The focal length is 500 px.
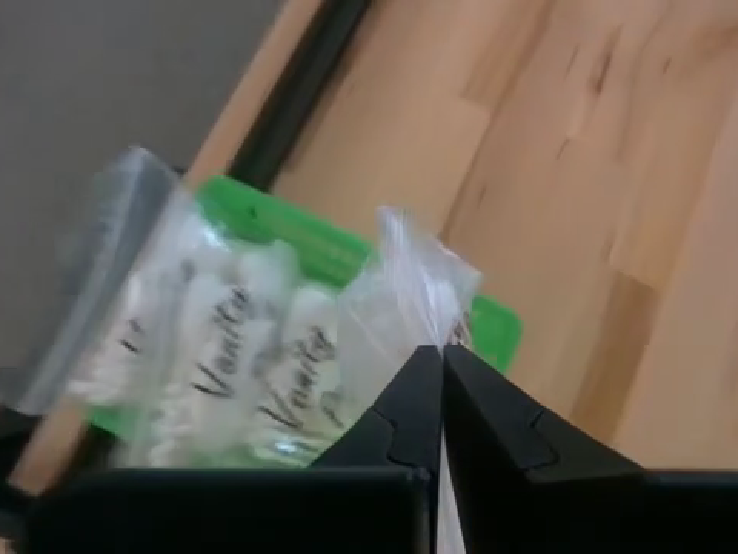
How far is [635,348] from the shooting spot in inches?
10.39

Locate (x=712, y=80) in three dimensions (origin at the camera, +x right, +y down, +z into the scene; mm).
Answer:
(217, -124, 298)

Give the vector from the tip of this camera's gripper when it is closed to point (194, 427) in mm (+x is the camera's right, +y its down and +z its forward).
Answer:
(-76, 31, 63)

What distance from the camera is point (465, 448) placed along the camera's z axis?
81 millimetres

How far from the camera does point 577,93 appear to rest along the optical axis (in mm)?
295

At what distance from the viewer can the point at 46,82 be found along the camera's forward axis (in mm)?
963

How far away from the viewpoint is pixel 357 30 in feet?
0.980

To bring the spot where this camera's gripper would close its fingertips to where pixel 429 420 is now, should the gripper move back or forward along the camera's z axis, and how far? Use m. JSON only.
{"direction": "back", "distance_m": 0.039}

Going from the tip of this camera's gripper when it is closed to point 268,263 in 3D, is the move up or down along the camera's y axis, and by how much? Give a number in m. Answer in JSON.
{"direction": "up", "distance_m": 0.025}

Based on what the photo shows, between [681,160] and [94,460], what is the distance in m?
0.359

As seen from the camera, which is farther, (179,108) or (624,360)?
(179,108)

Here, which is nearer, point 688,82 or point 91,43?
point 688,82

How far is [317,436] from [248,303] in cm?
5.6

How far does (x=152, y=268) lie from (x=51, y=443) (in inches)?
4.91

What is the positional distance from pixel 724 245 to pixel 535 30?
0.566ft

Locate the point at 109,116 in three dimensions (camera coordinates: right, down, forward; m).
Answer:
(-0.474, -0.295, 0.945)

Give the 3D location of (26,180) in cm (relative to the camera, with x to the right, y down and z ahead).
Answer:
(-60.6, -17.1, 92.0)

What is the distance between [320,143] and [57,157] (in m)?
0.850

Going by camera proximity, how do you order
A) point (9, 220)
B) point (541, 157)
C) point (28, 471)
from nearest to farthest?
point (28, 471) < point (541, 157) < point (9, 220)

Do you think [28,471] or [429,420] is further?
[28,471]

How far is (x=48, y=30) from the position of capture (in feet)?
3.232

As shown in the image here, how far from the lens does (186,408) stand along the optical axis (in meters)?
0.173

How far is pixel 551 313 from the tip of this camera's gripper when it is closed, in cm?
17.9

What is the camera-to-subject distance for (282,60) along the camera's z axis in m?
0.279

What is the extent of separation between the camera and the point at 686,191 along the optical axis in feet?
0.929

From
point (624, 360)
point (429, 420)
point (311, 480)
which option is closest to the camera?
point (311, 480)

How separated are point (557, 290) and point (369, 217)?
0.365ft
